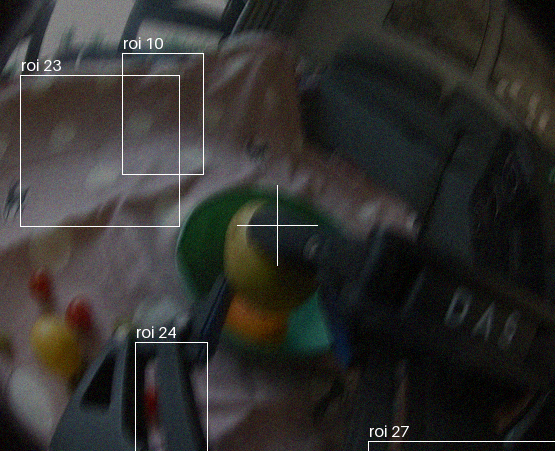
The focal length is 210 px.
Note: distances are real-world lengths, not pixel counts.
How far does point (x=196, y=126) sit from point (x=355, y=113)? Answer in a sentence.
The distance of point (x=355, y=113) from point (x=196, y=126) is about 0.573 m.
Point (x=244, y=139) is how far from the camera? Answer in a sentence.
The distance between the lens and point (x=244, y=139) is 0.548 m.
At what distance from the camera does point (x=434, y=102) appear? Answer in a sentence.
Point (x=434, y=102) is at a depth of 0.666 m.
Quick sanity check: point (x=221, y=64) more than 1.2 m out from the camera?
No
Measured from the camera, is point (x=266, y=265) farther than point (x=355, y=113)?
No
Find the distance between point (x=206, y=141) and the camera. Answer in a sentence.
From the look of it, point (x=206, y=141) is 0.485 m from the camera.
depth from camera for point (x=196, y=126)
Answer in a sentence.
Seen from the camera, point (x=196, y=126) lies at a depth of 0.483 m.
